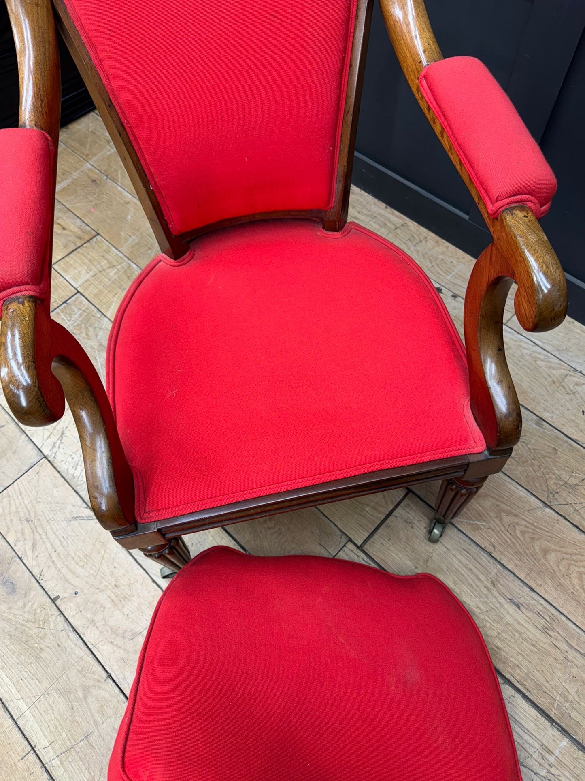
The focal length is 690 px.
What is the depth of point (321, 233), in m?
1.119
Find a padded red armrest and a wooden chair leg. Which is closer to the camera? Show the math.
Padded red armrest: pixel (488, 135), depth ≈ 81.6 cm
Wooden chair leg: pixel (452, 502), depth ≈ 114.2 cm
Compare the depths: 81.6 < 114.2
Closer to the camera: padded red armrest
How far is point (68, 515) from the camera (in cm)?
139.5
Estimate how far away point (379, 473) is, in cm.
93.6
